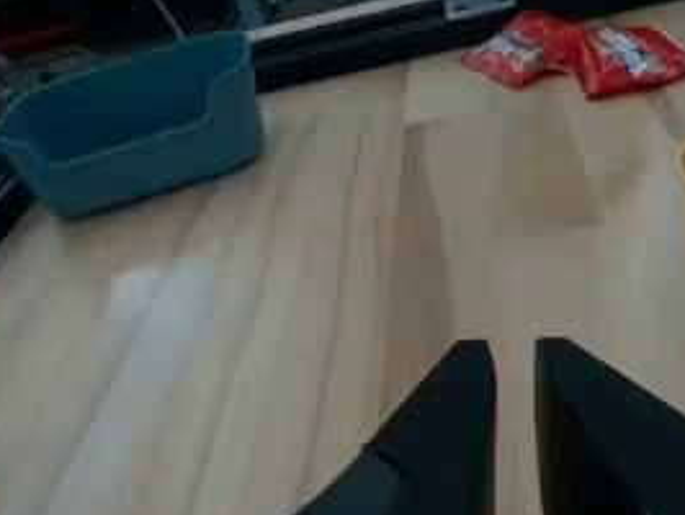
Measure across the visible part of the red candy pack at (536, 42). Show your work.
Actual size ≈ 6.0 cm
Opposite edges: (491, 76), (566, 21)
Size in pixels = √((566 − 491)² + (76 − 21)²) = 93 px
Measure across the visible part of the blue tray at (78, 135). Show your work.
Actual size ≈ 14.3 cm
Opposite edges: (15, 167), (256, 90)
Size in pixels = √((256 − 15)² + (167 − 90)²) = 253 px
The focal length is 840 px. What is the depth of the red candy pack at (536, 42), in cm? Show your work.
Distance = focal length × actual size / size in pixels = 840 × 6.0 / 93 = 54.2 cm
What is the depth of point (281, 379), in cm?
31.7
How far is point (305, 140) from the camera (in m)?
0.516
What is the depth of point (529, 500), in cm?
24.0
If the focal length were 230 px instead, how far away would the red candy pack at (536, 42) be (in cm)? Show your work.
Distance = focal length × actual size / size in pixels = 230 × 6.0 / 93 = 14.8 cm
